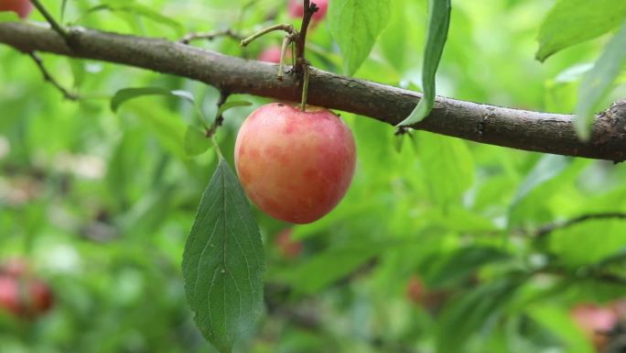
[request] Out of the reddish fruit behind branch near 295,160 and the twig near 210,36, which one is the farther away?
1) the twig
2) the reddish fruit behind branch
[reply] 1)
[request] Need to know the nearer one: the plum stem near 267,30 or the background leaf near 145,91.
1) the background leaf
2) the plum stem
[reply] 2)
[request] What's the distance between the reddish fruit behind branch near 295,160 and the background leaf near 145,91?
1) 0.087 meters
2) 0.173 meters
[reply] 1)
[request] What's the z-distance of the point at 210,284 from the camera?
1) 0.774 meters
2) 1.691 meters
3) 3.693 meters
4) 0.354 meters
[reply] 4)
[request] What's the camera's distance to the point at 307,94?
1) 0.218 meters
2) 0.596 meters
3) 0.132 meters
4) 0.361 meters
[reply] 4)
